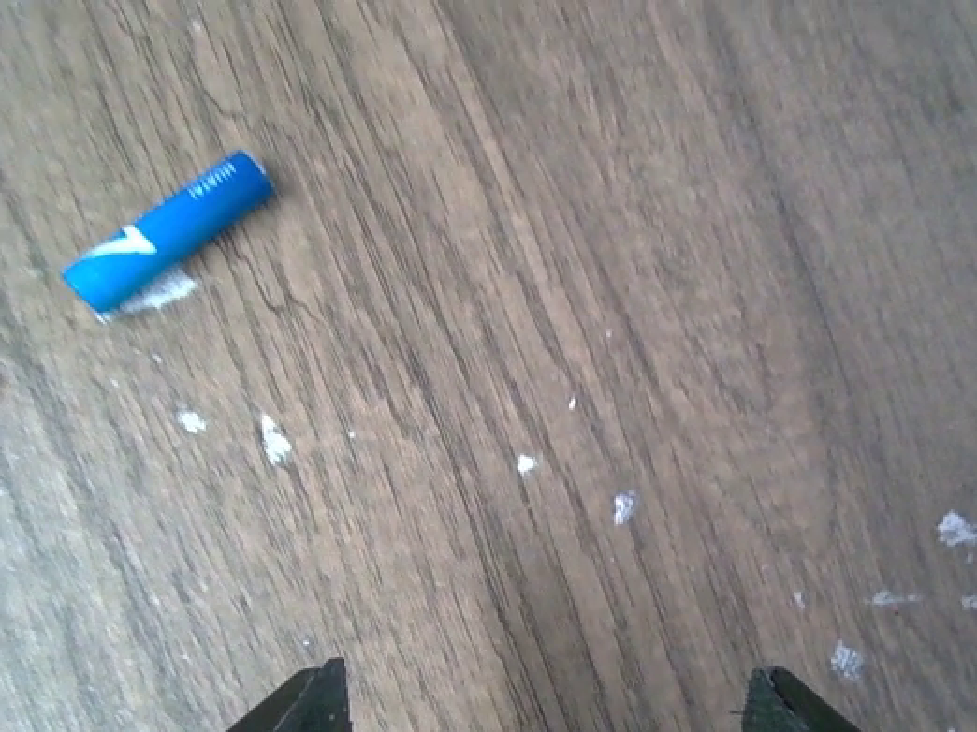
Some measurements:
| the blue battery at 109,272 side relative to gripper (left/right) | left |
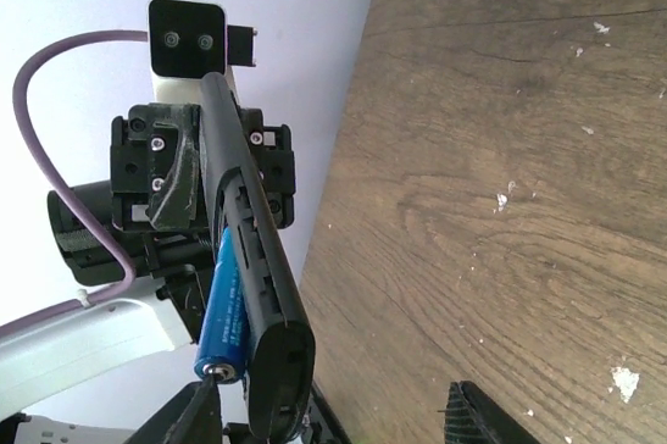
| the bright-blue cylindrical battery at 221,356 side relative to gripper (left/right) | left |
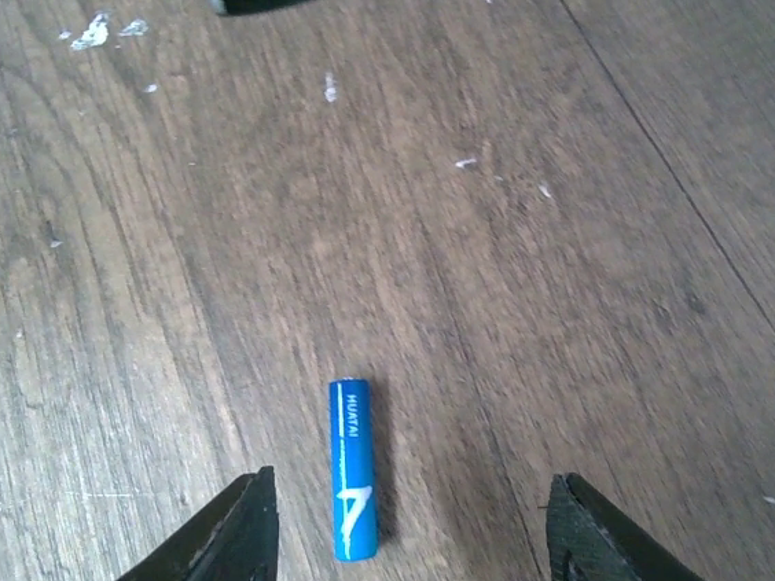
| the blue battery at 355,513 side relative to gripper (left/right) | left |
